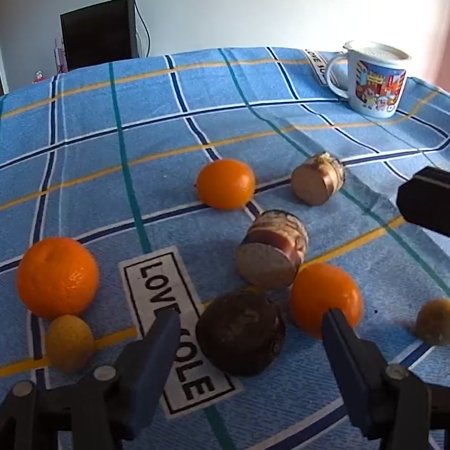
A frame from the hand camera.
<question>For an arm entering from the right edge of the camera's view, which of the printed mug at (x=375, y=67) or the small yellow fruit at (x=70, y=346) is first in line?</question>
<answer>The printed mug.</answer>
<question>To slide the printed mug at (x=375, y=67) toward the centre of the photo, which side of it should you push on, left or right?</question>
<answer>Right.</answer>
<question>If the picture were rotated 90 degrees to the right, would the dark brown round fruit at (x=240, y=331) sit below or above the small yellow fruit at (x=70, y=346)?</question>
<answer>Below.</answer>
<question>Comparing closeness to the camera, which of these claims is accurate: the printed mug at (x=375, y=67) is nearer or the small yellow fruit at (x=70, y=346) is nearer?</question>
<answer>The small yellow fruit is nearer.</answer>
<question>Imagine arms parked at each side of the frame. Which arm, left or right, would need to stretch less to reach the blue checked cloth at (x=86, y=153)?</question>
<answer>Left.</answer>
